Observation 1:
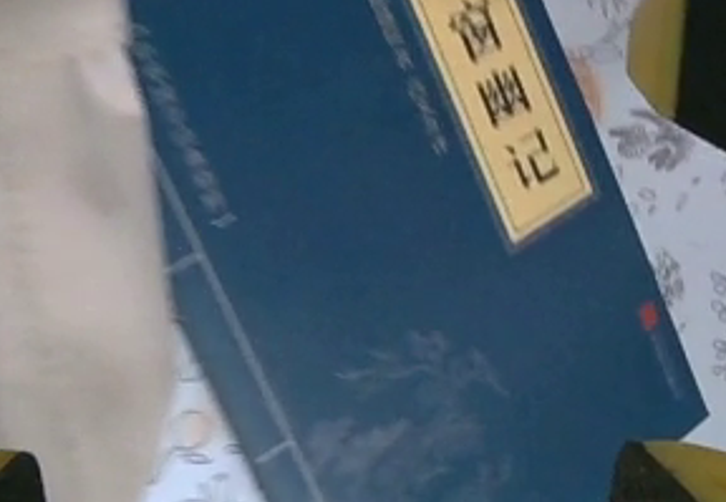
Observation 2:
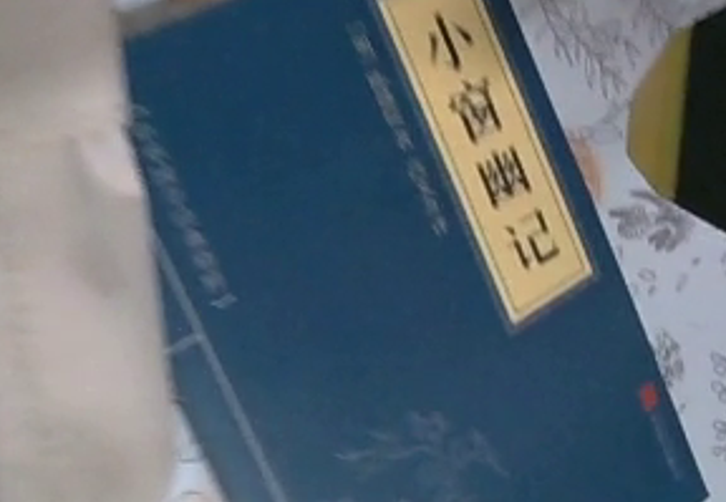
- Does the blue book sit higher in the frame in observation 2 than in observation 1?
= no
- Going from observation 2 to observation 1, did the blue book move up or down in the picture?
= up
